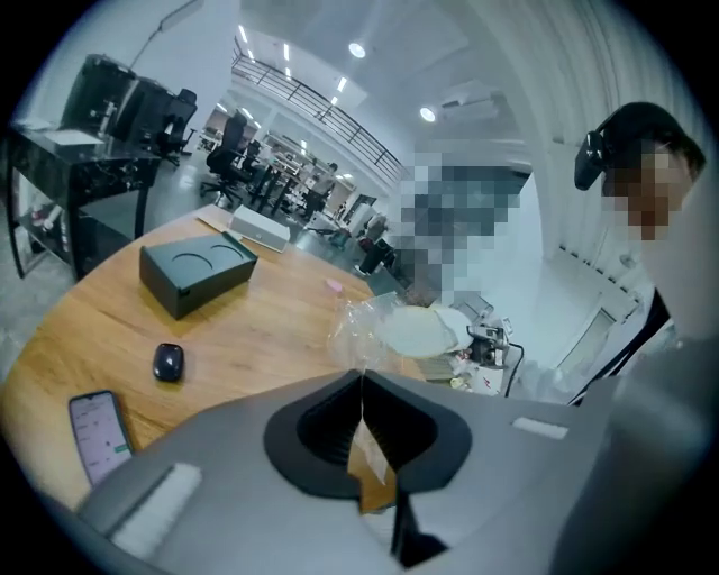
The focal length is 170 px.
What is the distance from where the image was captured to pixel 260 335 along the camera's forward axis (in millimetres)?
359

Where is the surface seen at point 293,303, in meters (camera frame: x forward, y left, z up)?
(0.532, 0.209, -0.059)

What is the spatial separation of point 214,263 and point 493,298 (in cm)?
357.5

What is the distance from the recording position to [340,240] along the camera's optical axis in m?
3.78

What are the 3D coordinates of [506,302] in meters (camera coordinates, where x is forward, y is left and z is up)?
(2.381, -2.564, -0.295)

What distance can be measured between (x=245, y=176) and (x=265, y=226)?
7.033 feet

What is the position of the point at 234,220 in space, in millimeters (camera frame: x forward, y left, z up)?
(557, 485, 256)

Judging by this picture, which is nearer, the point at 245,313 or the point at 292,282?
the point at 245,313

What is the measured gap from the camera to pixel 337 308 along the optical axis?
2.280 ft

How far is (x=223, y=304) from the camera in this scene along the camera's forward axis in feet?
1.13

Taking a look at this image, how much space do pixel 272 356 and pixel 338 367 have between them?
18.3 cm

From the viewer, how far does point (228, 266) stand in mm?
333

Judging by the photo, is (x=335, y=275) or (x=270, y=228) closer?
(x=270, y=228)

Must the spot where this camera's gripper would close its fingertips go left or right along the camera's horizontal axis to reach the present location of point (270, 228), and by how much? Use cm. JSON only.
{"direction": "left", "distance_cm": 39.1}

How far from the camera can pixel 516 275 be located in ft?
7.80

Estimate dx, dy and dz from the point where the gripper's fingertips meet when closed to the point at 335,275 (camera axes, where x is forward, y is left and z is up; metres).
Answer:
(0.839, 0.135, 0.110)

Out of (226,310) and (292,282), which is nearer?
(226,310)

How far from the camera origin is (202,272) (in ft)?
0.89

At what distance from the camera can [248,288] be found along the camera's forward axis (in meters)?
0.45

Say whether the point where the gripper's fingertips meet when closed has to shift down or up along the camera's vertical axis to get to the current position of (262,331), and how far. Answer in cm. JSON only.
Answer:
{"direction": "down", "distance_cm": 5.8}

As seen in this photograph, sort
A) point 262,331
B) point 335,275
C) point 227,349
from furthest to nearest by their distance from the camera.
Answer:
point 335,275, point 262,331, point 227,349

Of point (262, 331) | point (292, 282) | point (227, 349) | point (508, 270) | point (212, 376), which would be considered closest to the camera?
point (212, 376)

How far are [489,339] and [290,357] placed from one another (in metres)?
0.54

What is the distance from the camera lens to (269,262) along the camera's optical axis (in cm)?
62.0

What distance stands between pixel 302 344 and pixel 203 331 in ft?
0.78

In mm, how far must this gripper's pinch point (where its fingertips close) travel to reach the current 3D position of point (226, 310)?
392

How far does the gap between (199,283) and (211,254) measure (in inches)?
4.10
